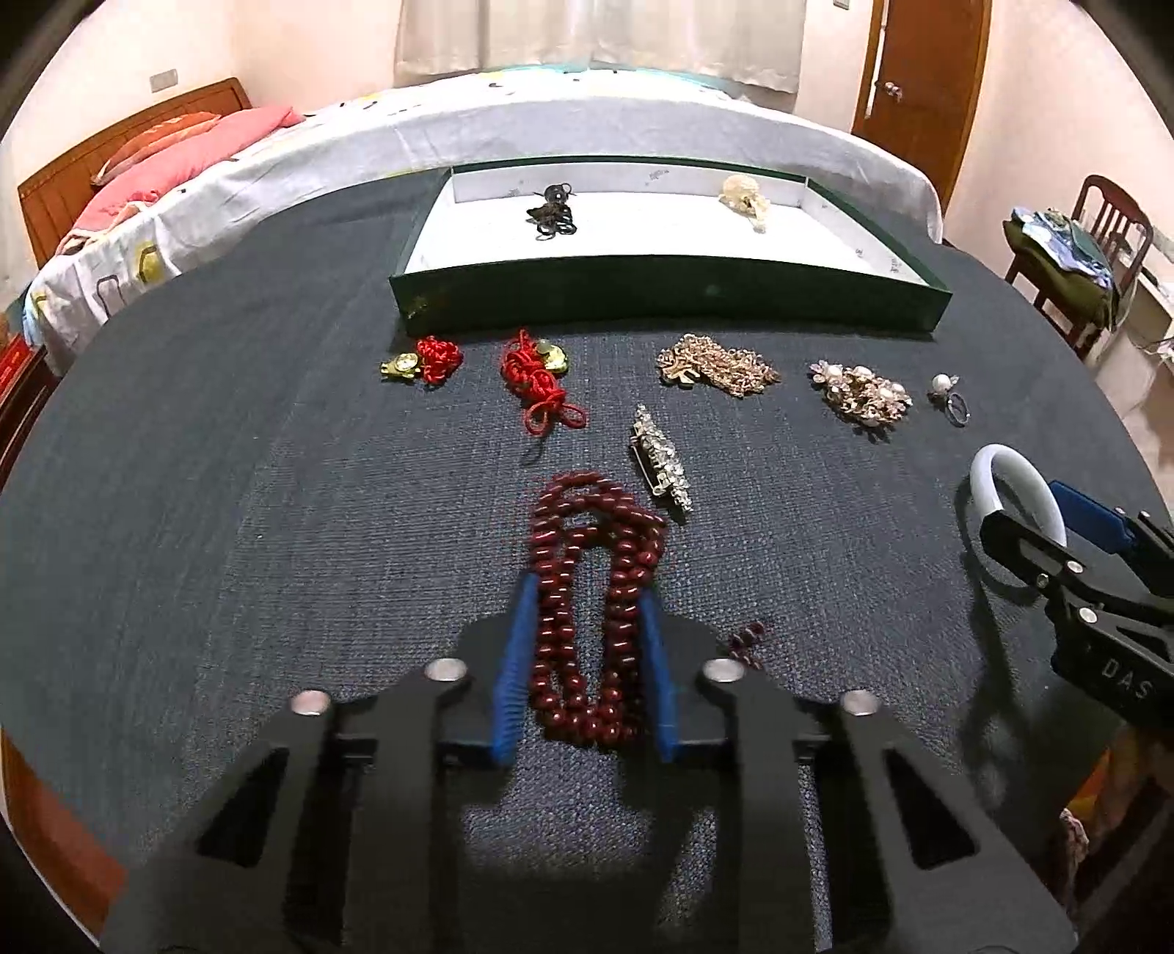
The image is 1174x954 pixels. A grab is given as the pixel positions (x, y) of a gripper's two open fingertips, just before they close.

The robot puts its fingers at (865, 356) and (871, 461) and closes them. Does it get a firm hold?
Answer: Yes

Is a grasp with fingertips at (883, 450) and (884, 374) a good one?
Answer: Yes

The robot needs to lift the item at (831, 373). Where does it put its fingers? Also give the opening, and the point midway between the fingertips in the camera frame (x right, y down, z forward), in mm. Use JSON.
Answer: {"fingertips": [[859, 355], [867, 456]], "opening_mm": 75, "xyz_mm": [129, -35, 182]}

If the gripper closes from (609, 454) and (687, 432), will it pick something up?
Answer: Yes

